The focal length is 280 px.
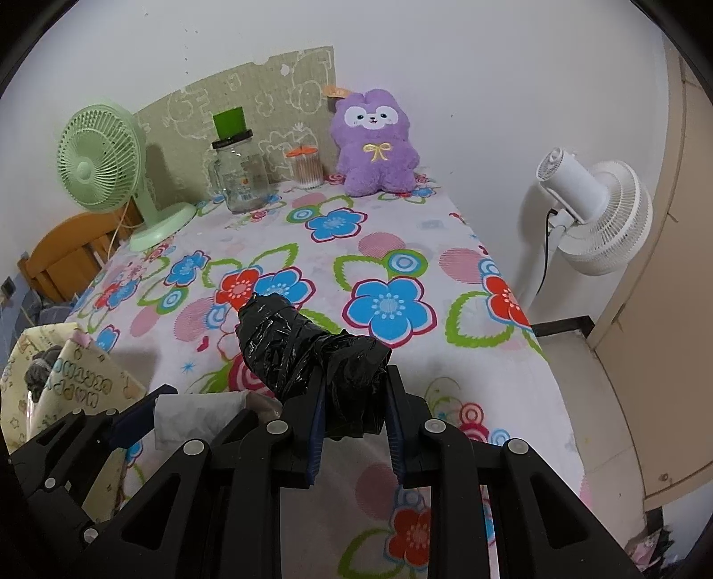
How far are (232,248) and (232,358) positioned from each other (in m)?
0.195

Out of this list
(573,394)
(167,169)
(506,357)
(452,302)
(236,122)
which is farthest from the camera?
(573,394)

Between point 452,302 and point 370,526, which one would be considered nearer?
point 370,526

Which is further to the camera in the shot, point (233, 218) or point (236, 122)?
point (233, 218)

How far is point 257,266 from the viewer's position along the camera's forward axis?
1.026ft

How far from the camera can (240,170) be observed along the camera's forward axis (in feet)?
1.276

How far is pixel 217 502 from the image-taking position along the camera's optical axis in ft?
0.192

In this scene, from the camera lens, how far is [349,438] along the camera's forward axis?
164mm

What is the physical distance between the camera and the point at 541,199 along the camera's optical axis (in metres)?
0.566

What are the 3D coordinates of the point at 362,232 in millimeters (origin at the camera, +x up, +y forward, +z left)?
(92, 339, -10)

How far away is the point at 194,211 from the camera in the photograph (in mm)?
494

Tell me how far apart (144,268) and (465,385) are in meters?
0.486

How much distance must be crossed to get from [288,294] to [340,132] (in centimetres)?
31.2

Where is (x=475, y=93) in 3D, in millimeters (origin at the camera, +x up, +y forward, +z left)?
(438, 401, -251)

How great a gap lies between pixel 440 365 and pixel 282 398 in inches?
4.75

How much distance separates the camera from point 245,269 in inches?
12.29

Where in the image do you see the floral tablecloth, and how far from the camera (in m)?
(388,250), 0.306 m

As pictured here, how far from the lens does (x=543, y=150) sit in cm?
47.1
